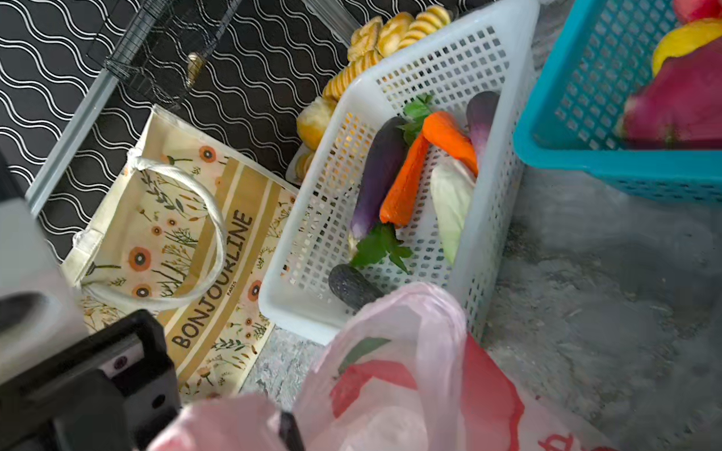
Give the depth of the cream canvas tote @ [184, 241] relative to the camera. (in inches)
18.9 in
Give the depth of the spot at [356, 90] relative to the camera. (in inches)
21.8 in
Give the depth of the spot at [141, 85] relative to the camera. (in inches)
23.5 in
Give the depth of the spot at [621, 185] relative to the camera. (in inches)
13.1 in
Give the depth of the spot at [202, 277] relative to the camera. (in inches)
19.0 in
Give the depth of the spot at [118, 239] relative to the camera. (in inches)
16.2 in
